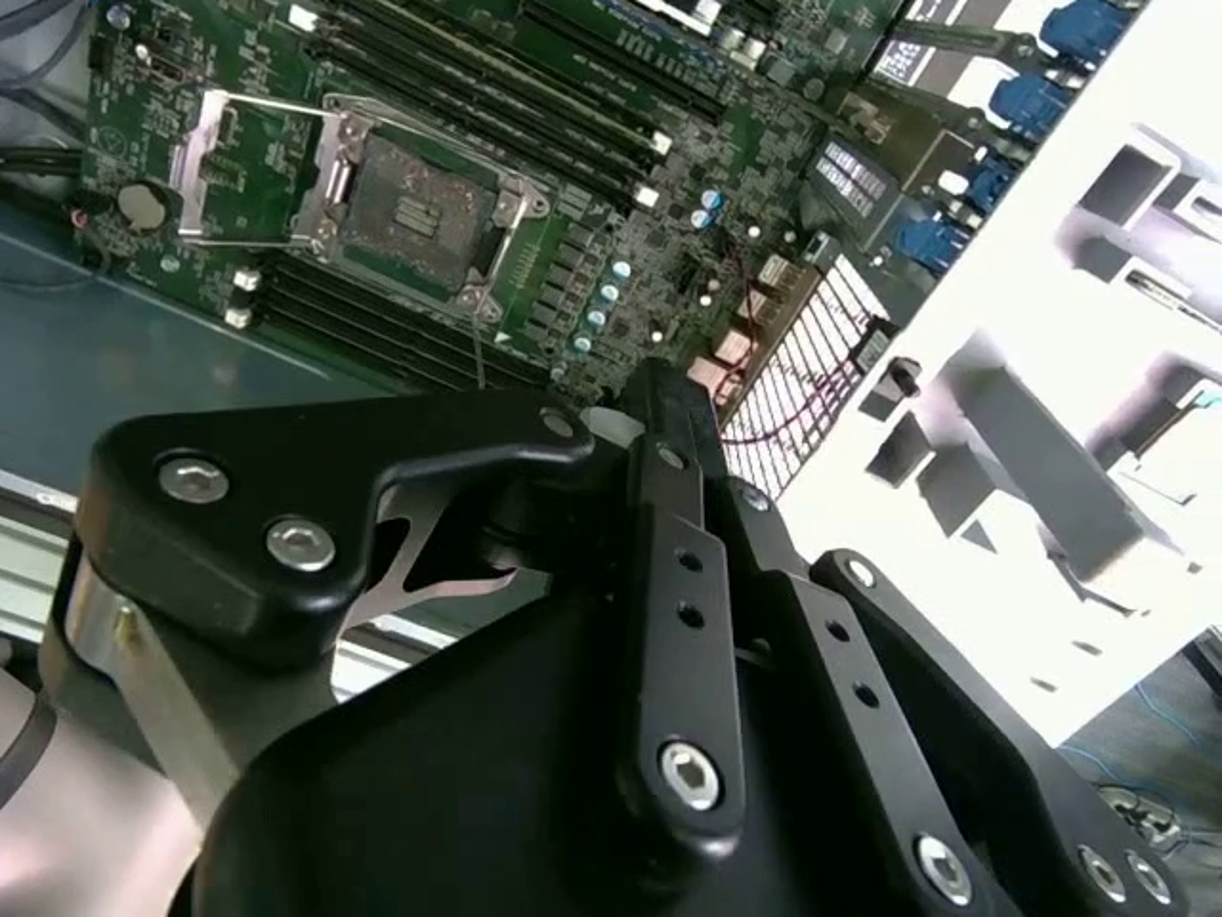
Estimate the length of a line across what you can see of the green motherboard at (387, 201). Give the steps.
Actual span: about 31.3 cm
Endpoints: (98, 201), (797, 201)
Apparent span = 797 - 98 = 699 px
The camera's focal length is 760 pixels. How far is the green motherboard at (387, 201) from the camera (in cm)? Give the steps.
Distance from the camera = focal length * actual span / apparent span = 760 * 31.3 / 699 = 34.0 cm
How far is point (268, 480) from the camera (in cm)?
7.8
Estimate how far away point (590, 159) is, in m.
0.321
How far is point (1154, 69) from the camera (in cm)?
16.7
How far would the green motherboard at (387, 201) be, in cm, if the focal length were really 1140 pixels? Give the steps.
Distance from the camera = focal length * actual span / apparent span = 1140 * 31.3 / 699 = 51.0 cm
